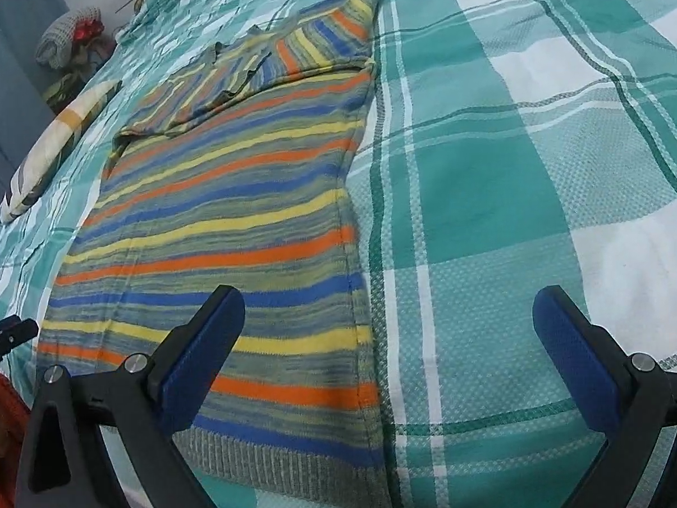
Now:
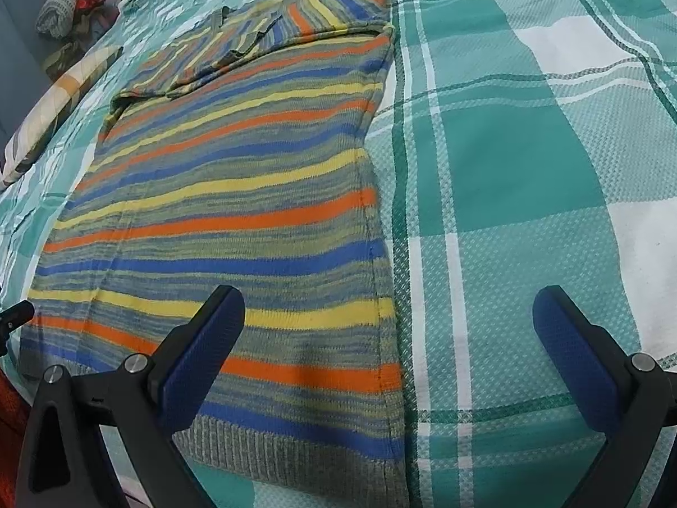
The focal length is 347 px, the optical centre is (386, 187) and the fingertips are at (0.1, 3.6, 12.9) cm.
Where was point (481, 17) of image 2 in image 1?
[458, 46]
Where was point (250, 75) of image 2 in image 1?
[242, 114]
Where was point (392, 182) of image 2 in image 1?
[370, 218]
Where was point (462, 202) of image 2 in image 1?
[433, 235]
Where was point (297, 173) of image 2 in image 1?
[286, 212]
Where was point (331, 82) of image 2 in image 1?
[316, 122]
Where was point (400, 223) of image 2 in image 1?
[376, 257]
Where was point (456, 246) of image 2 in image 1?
[427, 276]
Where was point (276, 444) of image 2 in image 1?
[272, 455]
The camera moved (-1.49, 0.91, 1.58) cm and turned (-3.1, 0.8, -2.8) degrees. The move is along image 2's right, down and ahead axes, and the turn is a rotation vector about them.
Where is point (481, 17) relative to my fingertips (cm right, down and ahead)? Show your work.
Match in image 1: (458, 46)
Lens distortion: too large to triangulate
Estimated depth ≈ 25.9 cm
Right of the camera ≈ 8.0 cm
Down from the camera ≈ -14.3 cm
Offset = (right, down, depth) - fingertips = (8.0, -14.3, 25.9) - (0.1, 3.6, 12.9) = (7.9, -17.9, 13.0) cm
Between the fingers? no
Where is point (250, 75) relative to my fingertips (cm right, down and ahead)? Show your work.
Match in image 1: (242, 114)
Lens distortion: too large to triangulate
Estimated depth ≈ 28.2 cm
Right of the camera ≈ -12.2 cm
Down from the camera ≈ -10.1 cm
Offset = (right, down, depth) - fingertips = (-12.2, -10.1, 28.2) - (0.1, 3.6, 12.9) = (-12.3, -13.7, 15.3) cm
Between the fingers? no
